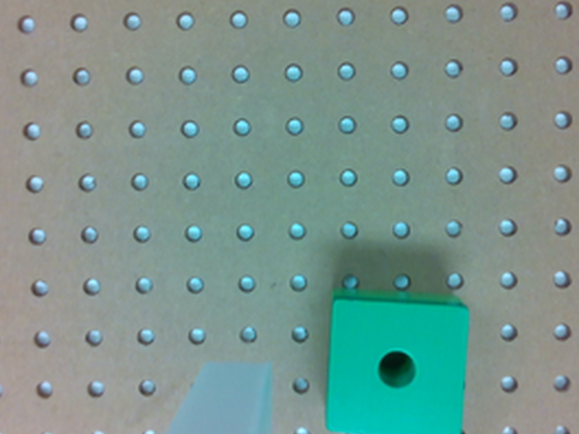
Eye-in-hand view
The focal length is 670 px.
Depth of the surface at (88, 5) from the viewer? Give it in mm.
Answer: 322 millimetres
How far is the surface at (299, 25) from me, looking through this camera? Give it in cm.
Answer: 31.8 centimetres
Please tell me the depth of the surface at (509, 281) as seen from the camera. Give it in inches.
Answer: 12.7 inches
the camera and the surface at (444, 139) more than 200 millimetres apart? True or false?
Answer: True
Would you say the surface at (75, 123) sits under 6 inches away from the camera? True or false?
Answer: False
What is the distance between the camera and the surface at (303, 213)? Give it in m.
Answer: 0.325 metres
